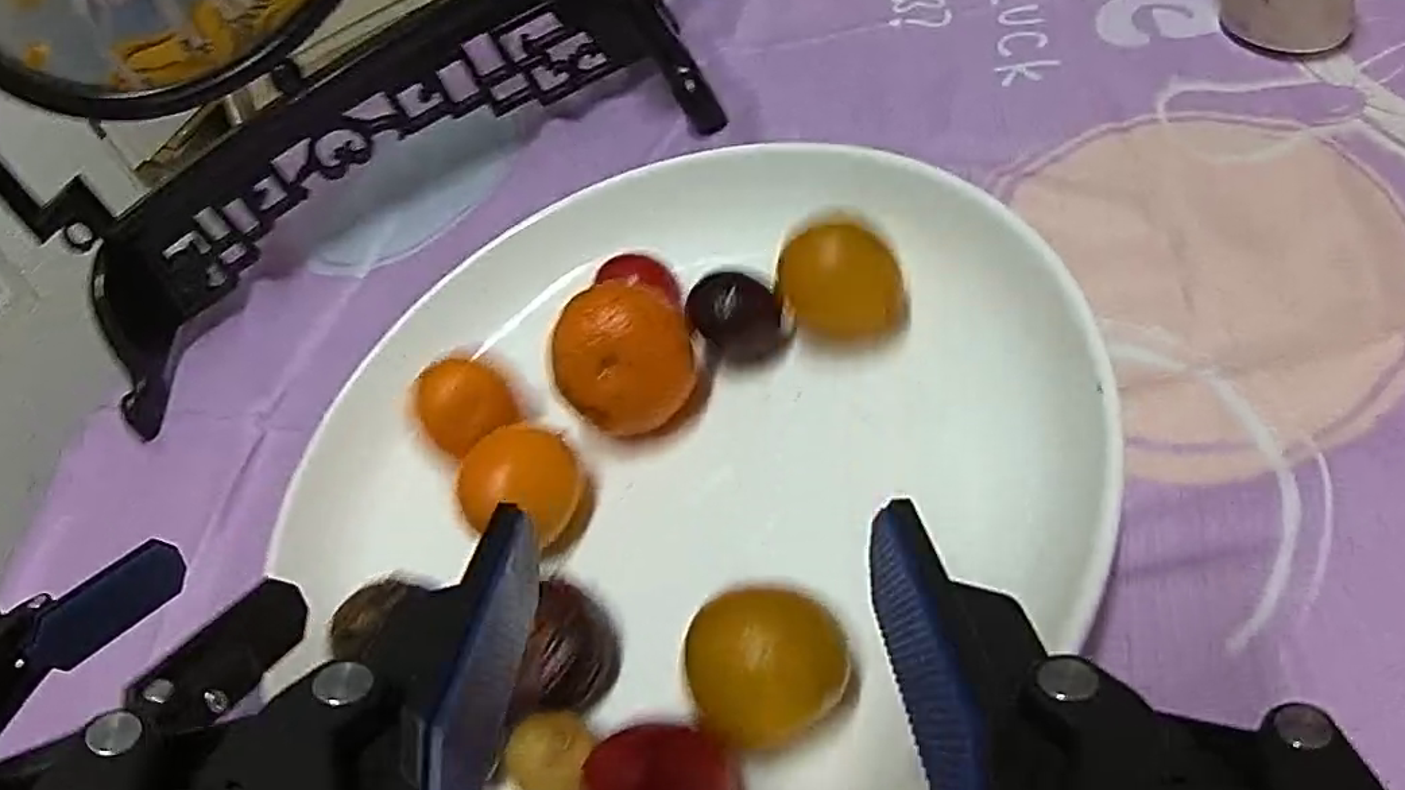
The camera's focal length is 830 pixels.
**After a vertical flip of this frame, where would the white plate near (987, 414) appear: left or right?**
Right

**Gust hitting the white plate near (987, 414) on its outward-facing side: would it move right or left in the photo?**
Left

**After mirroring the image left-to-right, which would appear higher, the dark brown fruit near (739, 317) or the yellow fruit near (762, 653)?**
The dark brown fruit

